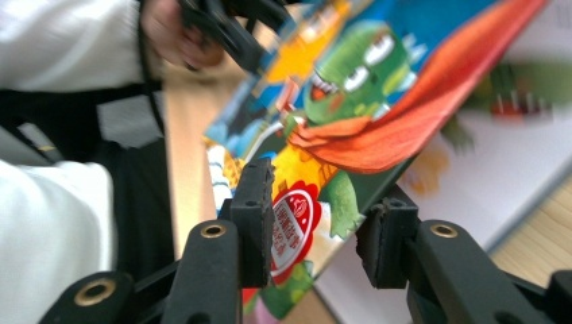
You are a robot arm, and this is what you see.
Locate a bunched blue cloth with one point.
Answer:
I'd need a view that shows the bunched blue cloth, and this one doesn't.
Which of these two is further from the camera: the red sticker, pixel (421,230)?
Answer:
the red sticker
